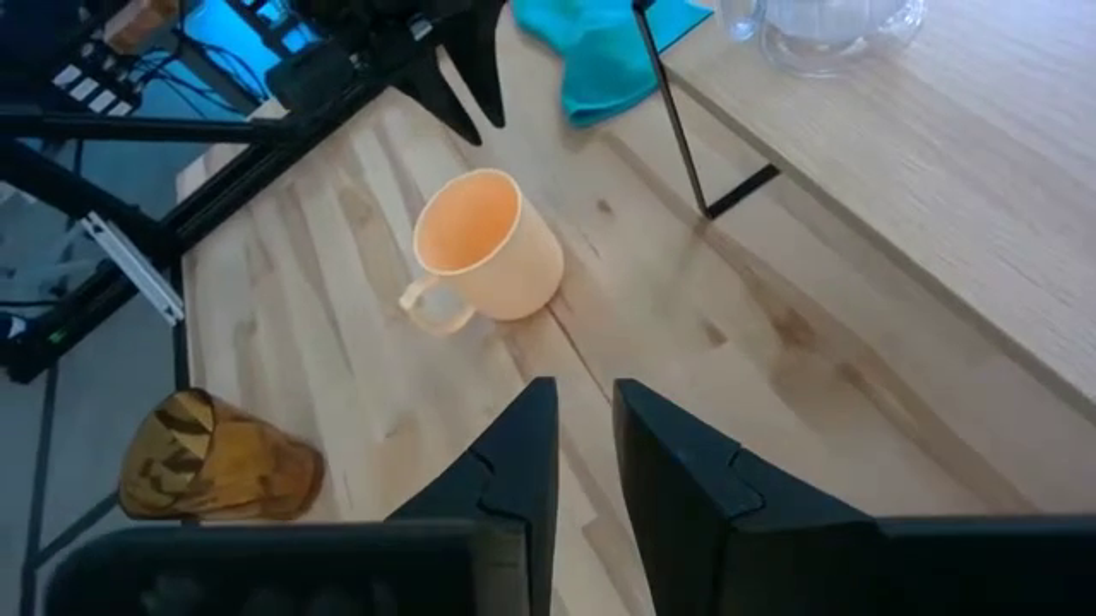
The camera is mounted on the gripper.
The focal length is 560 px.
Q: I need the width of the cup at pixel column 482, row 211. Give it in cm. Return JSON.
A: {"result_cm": 11.5}
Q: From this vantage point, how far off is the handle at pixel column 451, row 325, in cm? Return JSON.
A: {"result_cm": 45.9}
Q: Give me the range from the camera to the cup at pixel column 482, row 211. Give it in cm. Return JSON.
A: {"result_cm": 41.8}
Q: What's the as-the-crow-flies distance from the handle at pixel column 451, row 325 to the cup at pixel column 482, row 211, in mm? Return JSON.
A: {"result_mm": 101}
